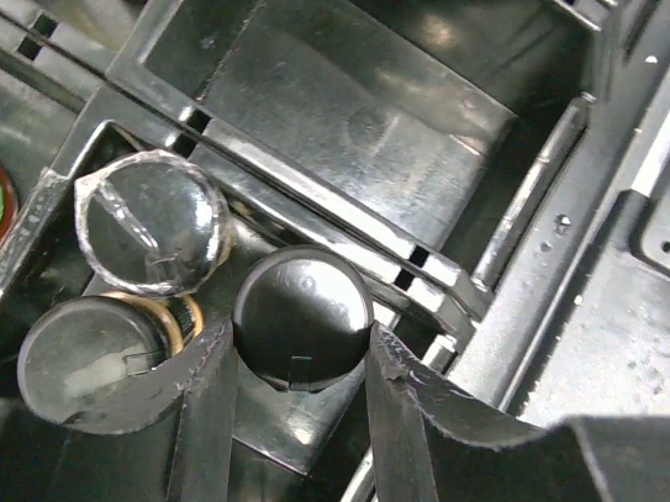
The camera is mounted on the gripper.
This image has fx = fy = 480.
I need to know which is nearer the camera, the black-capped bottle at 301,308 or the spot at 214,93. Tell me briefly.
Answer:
the black-capped bottle at 301,308
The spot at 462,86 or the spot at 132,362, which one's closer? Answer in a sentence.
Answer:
The nearer one is the spot at 132,362.
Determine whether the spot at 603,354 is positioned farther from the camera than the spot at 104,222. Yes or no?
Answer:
yes
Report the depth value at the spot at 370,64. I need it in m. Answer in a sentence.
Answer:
That's 0.249 meters.
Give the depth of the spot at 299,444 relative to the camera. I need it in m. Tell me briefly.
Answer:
Maybe 0.241 meters.
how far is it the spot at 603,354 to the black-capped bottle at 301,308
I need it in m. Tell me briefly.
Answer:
About 0.207 meters.
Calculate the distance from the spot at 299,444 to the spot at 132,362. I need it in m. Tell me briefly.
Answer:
Somewhere around 0.137 meters.
